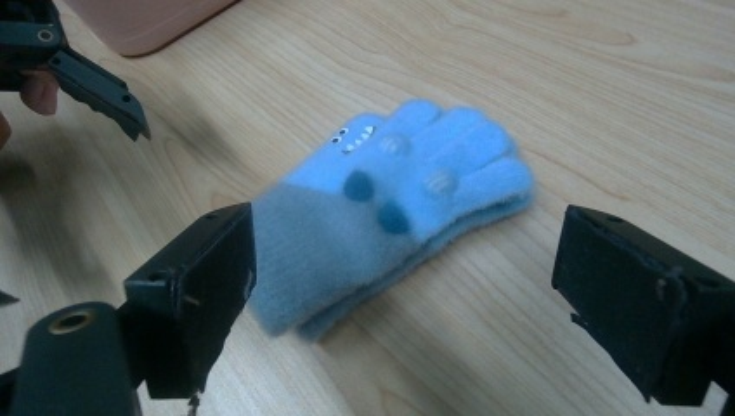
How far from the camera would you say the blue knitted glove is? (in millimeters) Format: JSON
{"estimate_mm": 155}
